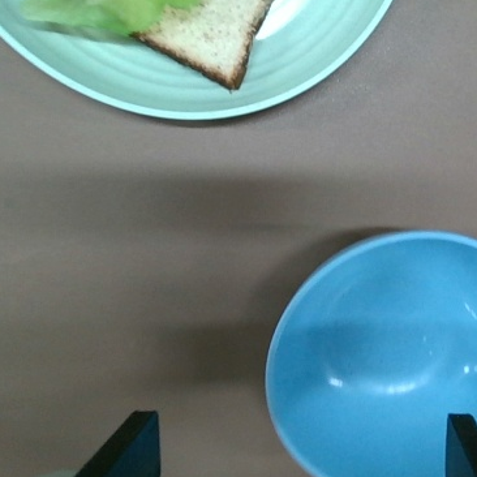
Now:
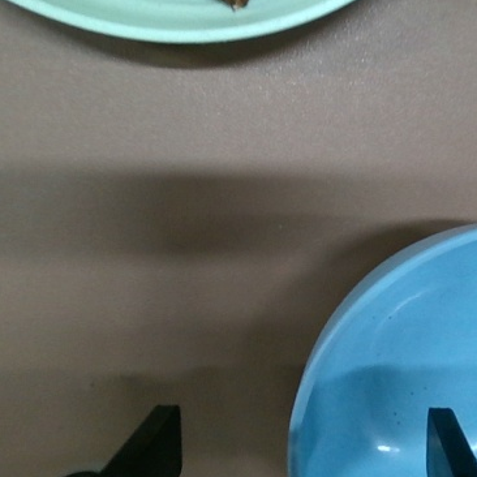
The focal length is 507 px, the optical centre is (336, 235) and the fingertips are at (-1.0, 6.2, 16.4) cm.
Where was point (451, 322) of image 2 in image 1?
[383, 295]
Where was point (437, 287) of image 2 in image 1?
[372, 272]
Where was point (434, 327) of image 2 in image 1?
[372, 298]
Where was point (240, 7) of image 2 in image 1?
[235, 90]
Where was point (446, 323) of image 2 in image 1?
[380, 296]
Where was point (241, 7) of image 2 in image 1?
[236, 90]
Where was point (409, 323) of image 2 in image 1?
[355, 296]
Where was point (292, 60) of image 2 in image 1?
[272, 120]
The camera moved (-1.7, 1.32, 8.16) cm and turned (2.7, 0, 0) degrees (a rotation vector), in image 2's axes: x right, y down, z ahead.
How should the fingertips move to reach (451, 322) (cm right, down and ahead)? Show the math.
In image 1: (383, 295)
Lens distortion: small
Without the rotation = (383, 295) rotated by (-2.7, 0, 0) degrees = (383, 319)
Disparity in x = 383 - 451 = -68 px
Pixels from centre = 383 - 336 = 47 px
Depth = (focal length * move right - pixels from centre * move ahead) / disparity = (507 * (-1.7) - 47 * 8.16) / (-68) = (-861.9 - 383.52) / (-68) = -1245.42 / (-68) = 18.3 cm
Right of the camera = (x - centre x) * depth / focal length = (451 - 336) * 18.3 / 507 = 4.2 cm
Down from the camera = (y - centre y) * depth / focal length = (322 - 235) * 18.3 / 507 = 3.1 cm
From the fingertips = (right, down, depth) - fingertips = (4.2, 3.1, 18.3) - (-1.0, 6.2, 16.4) = (5.2, -3.1, 1.9) cm
Between the fingers? no
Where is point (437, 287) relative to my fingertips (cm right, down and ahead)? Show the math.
In image 1: (372, 272)
Lens distortion: small
Without the rotation = (372, 272) rotated by (-2.7, 0, 0) degrees = (372, 296)
Disparity in x = 372 - 437 = -65 px
Pixels from centre = 372 - 336 = 36 px
Depth = (focal length * move right - pixels from centre * move ahead) / disparity = (507 * (-1.7) - 36 * 8.16) / (-65) = (-861.9 - 293.76) / (-65) = -1155.66 / (-65) = 17.8 cm
Right of the camera = (x - centre x) * depth / focal length = (437 - 336) * 17.8 / 507 = 3.5 cm
Down from the camera = (y - centre y) * depth / focal length = (287 - 235) * 17.8 / 507 = 1.8 cm
From the fingertips = (right, down, depth) - fingertips = (3.5, 1.8, 17.8) - (-1.0, 6.2, 16.4) = (4.5, -4.4, 1.4) cm
Between the fingers? no
